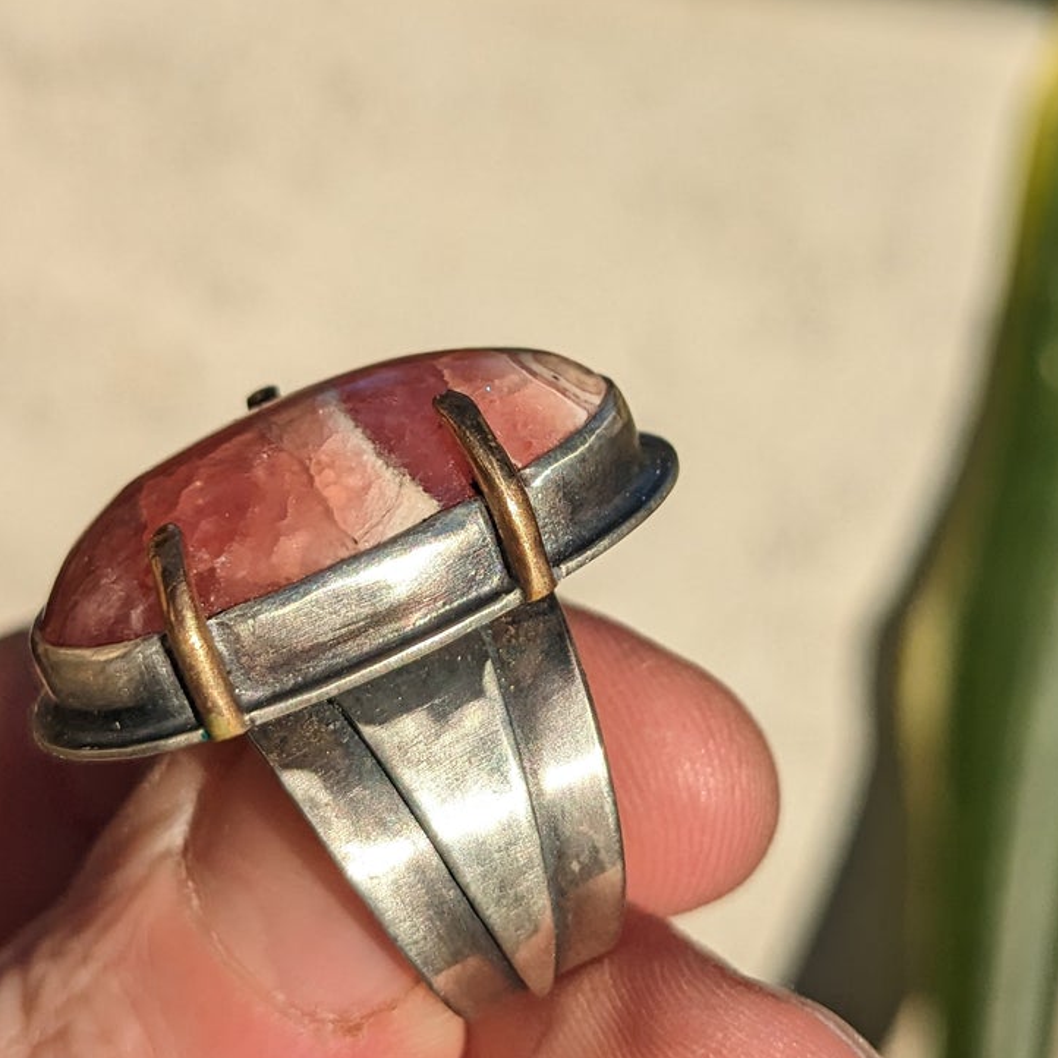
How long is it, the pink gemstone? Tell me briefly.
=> 2.7 centimetres, roughly.
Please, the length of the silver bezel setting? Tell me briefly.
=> Best guess, 3.0 centimetres.
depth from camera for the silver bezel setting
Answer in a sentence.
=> Its depth is about 12.3 centimetres.
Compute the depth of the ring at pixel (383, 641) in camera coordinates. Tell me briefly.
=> Close to 12.3 centimetres.
